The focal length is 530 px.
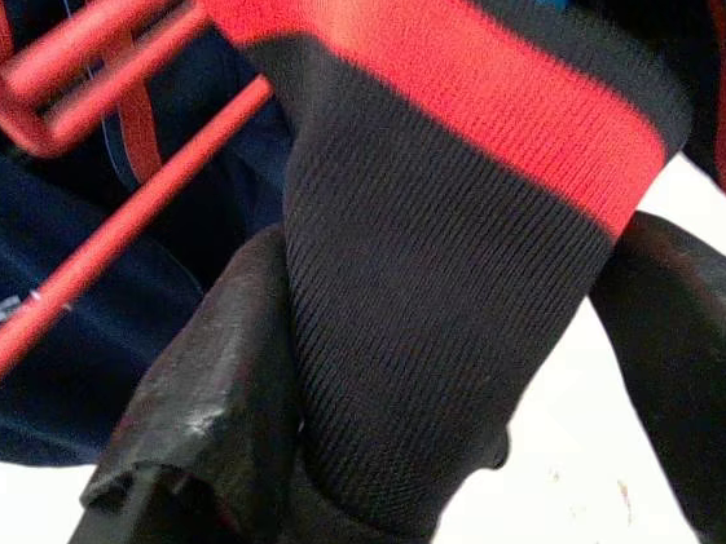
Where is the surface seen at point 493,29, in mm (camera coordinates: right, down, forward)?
(17, -31, 65)

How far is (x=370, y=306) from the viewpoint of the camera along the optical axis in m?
0.071

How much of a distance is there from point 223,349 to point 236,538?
0.070 ft

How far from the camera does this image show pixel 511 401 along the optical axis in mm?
76

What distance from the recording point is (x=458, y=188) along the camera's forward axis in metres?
0.069

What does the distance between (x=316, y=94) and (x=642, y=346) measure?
0.205ft

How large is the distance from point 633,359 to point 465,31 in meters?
0.057

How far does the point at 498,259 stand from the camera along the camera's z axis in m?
0.069

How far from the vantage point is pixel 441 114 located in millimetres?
68

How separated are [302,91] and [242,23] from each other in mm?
17

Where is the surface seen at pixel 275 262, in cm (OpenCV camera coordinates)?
(-1.4, -0.1, 8.0)

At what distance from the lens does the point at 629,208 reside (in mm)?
73

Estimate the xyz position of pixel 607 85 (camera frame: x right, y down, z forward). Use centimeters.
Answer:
(3.4, -2.6, 7.0)

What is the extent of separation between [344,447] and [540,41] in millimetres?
60

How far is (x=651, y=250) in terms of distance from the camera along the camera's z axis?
0.078 m

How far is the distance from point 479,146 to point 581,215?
0.017 meters

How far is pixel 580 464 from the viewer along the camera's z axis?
2.423 ft

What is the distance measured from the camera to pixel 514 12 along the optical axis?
65mm
